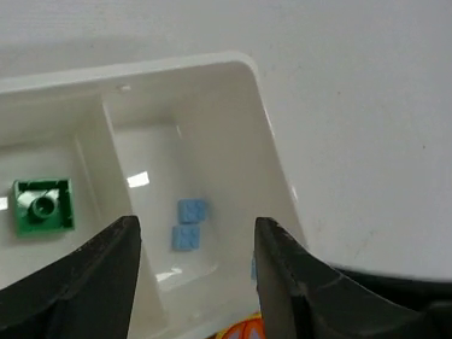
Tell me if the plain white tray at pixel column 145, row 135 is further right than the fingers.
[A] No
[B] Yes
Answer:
[A] No
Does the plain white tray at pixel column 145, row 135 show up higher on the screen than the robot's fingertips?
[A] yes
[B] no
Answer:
[A] yes
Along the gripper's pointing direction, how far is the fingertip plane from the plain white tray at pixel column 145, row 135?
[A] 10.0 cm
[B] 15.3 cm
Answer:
[B] 15.3 cm
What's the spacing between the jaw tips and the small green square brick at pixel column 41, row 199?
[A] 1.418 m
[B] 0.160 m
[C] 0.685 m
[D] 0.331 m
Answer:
[B] 0.160 m
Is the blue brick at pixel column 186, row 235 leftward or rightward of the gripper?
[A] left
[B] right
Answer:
[A] left
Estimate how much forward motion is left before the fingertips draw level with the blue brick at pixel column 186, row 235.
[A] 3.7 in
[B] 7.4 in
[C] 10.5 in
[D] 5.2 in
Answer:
[A] 3.7 in
